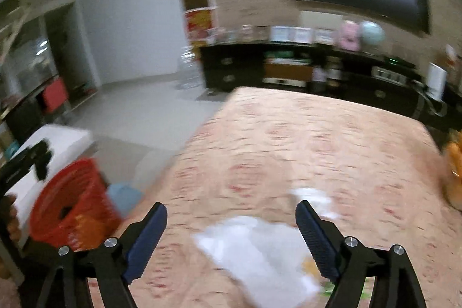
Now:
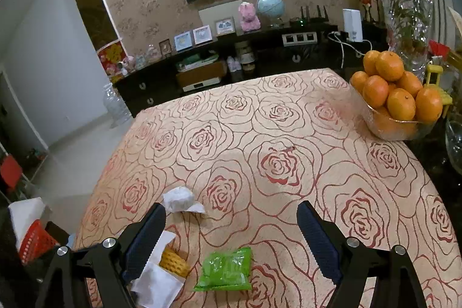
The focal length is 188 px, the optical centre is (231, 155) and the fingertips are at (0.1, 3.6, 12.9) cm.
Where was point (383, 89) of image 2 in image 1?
out of view
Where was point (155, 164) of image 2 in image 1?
[272, 153]
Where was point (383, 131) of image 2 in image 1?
[454, 198]
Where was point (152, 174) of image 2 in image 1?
[264, 161]
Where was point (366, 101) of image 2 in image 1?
[455, 171]
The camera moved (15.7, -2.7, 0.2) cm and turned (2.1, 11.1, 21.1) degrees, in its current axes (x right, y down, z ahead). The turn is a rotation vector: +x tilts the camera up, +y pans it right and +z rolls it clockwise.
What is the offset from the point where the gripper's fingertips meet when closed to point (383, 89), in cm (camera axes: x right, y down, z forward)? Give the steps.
Match in image 1: out of view, so can't triangulate
Depth ~ 18.7 cm
Right of the camera ~ 21.5 cm
Down from the camera ~ -9.3 cm
From the fingertips = (right, down, depth) - fingertips = (21.5, -9.3, 18.7) - (0.1, 3.6, 12.9) = (21.4, -12.9, 5.8) cm
Between the fingers? no
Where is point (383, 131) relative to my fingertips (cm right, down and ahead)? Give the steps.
Match in image 1: (454, 198)
Lens distortion: too large to triangulate
Depth ~ 21.9 cm
Right of the camera ~ 23.6 cm
Down from the camera ~ -3.7 cm
From the fingertips = (right, down, depth) - fingertips = (23.6, -3.7, 21.9) - (0.1, 3.6, 12.9) = (23.5, -7.3, 9.0) cm
Between the fingers? no
